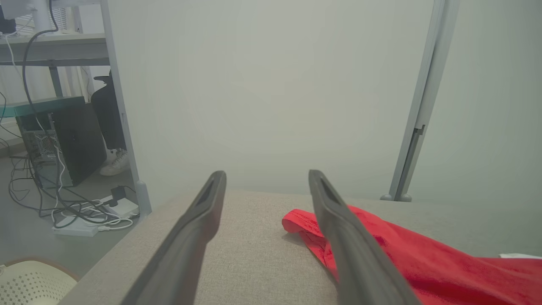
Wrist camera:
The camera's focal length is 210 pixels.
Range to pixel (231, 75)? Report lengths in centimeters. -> 66 cm
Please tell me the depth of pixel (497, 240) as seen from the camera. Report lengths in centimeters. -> 34 cm
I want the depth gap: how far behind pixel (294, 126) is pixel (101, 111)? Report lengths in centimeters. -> 68 cm
